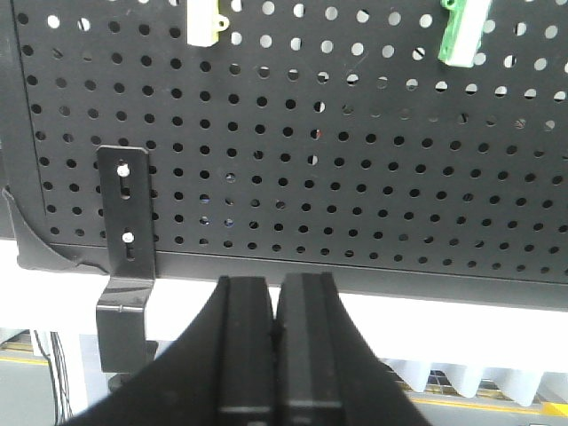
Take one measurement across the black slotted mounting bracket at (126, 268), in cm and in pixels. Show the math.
Actual size ~ 14.5 cm
Endpoints: (126, 146), (126, 372)
Apparent size = 372 - 146 = 226 px
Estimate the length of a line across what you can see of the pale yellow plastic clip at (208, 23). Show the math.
Actual size ~ 2.2 cm
Endpoints: (187, 23), (229, 23)
Apparent size = 229 - 187 = 42 px
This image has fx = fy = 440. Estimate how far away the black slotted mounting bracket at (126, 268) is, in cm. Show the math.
Depth = focal length * actual size / apparent size = 440 * 14.5 / 226 = 28.2 cm
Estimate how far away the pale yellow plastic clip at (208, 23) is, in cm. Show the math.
Depth = focal length * actual size / apparent size = 440 * 2.2 / 42 = 23.0 cm
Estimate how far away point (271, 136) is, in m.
0.249
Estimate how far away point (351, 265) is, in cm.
28.9
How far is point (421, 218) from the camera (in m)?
0.271
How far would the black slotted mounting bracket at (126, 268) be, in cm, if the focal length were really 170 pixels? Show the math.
Depth = focal length * actual size / apparent size = 170 * 14.5 / 226 = 10.9 cm
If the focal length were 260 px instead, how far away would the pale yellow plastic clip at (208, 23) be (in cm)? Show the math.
Depth = focal length * actual size / apparent size = 260 * 2.2 / 42 = 13.6 cm
